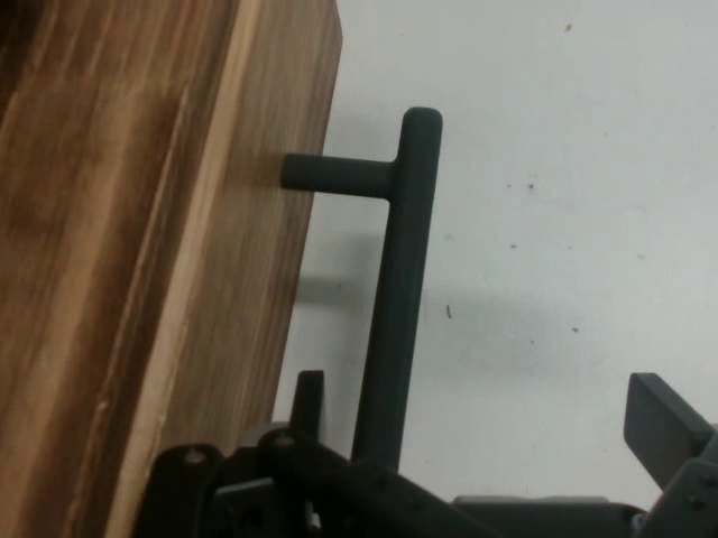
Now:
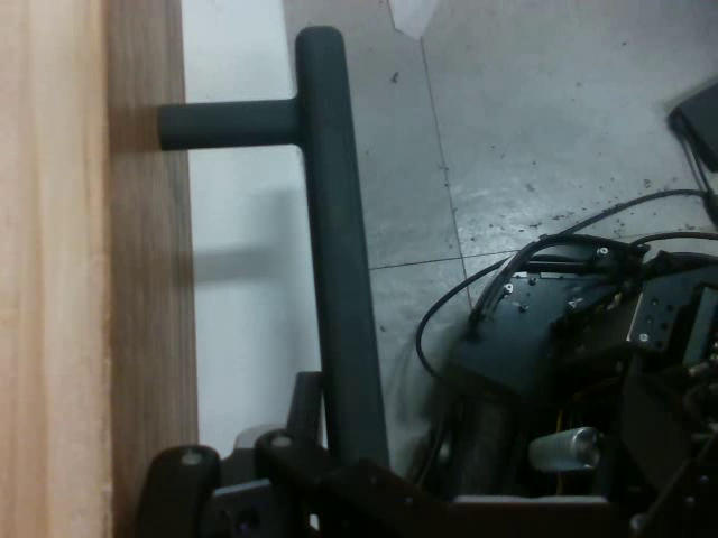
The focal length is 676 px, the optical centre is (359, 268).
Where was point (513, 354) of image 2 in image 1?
out of view
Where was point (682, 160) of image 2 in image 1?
out of view
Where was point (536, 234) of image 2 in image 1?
out of view
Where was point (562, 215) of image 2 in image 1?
out of view
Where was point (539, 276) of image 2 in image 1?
out of view
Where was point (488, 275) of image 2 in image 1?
out of view
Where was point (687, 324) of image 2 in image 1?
out of view
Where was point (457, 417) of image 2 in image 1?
out of view
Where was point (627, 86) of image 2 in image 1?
out of view
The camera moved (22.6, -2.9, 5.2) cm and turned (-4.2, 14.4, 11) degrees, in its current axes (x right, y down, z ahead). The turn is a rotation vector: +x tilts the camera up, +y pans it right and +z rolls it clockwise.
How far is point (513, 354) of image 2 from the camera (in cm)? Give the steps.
Match in image 1: out of view, so can't triangulate
Estimated depth ~ 67.8 cm
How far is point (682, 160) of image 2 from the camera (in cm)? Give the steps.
Match in image 1: out of view, so can't triangulate
Estimated depth ~ 91.3 cm
